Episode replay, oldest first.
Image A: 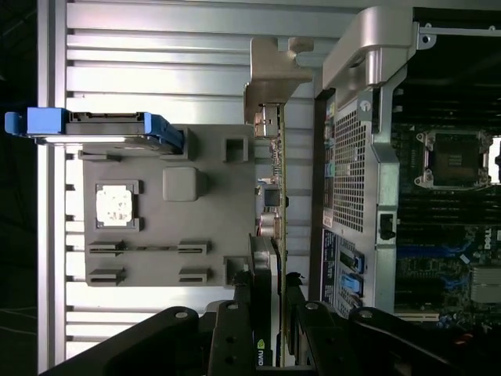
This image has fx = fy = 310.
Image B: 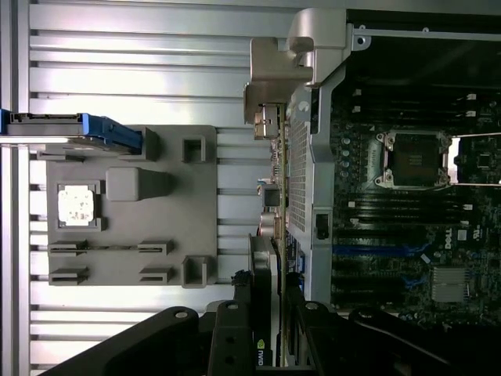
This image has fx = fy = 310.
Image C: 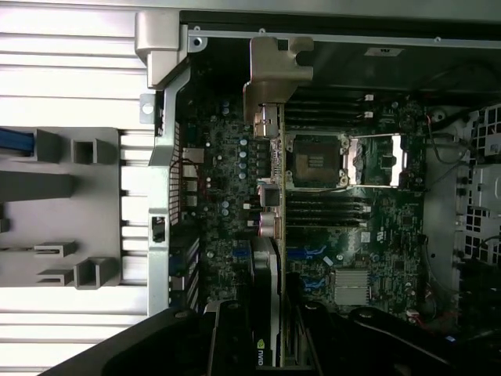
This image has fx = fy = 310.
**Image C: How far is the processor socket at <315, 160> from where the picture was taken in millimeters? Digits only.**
386

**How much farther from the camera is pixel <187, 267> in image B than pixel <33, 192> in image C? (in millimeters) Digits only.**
58

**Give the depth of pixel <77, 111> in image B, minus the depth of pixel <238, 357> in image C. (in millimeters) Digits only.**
324

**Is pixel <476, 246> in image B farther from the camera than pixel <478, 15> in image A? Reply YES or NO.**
YES

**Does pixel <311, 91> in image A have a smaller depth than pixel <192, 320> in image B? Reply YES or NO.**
NO

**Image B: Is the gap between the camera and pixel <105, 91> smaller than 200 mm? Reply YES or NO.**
NO

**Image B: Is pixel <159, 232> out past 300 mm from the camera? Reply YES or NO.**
YES

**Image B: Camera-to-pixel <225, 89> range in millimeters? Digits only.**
399

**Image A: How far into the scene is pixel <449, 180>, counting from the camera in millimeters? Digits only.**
386

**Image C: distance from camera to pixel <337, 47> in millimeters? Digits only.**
267

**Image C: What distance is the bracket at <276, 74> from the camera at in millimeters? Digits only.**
123

